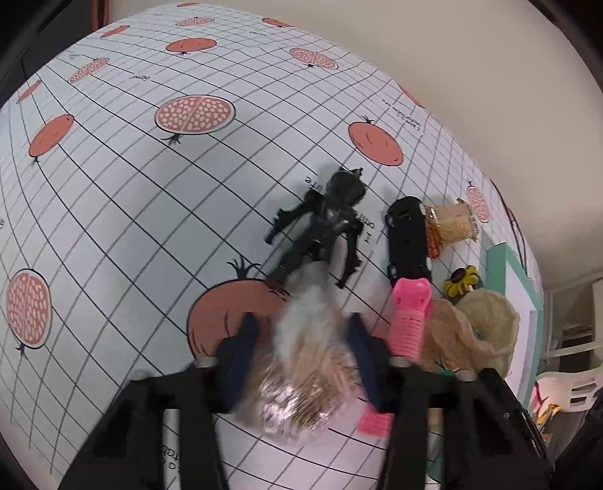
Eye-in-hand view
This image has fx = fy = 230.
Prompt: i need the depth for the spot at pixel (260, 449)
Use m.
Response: Approx. 0.11 meters.

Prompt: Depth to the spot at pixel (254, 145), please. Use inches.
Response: Approx. 6 inches.

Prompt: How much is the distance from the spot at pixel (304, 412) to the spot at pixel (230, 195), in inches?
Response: Approx. 5 inches.

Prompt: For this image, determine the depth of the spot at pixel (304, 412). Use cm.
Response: Approx. 9 centimeters.

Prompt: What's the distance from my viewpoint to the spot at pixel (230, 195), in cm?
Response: Approx. 15 centimeters.

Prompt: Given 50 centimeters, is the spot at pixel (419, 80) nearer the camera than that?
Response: Yep.

